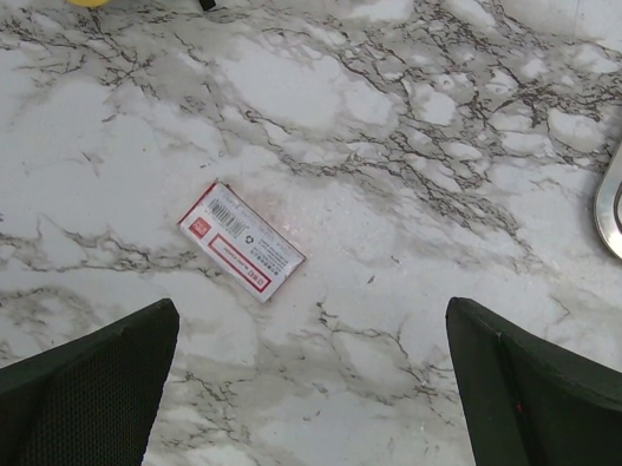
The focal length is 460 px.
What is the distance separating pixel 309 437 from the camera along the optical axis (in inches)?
11.10

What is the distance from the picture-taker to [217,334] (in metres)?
0.288

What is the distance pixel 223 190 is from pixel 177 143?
0.158 feet

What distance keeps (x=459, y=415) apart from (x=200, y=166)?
0.225 metres

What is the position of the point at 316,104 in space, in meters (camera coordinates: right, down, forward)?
(0.004, -0.081, 0.297)

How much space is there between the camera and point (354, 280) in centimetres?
28.8

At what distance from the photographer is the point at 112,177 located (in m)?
0.297

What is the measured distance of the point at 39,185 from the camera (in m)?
0.298

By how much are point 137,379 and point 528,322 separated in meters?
0.245

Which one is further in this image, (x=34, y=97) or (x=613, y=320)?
(x=34, y=97)

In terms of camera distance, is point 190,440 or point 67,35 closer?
point 190,440

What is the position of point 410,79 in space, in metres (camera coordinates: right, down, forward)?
(0.063, -0.098, 0.296)

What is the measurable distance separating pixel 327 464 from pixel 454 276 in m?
0.141

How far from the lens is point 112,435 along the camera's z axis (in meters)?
0.105

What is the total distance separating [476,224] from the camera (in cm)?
28.8

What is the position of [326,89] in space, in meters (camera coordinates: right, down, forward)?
(0.010, -0.091, 0.297)

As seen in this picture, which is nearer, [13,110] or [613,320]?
[613,320]

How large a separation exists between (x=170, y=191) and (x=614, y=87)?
0.961 ft

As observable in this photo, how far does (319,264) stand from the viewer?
0.949 ft

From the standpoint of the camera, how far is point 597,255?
28.4cm

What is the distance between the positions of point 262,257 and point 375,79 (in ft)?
0.440
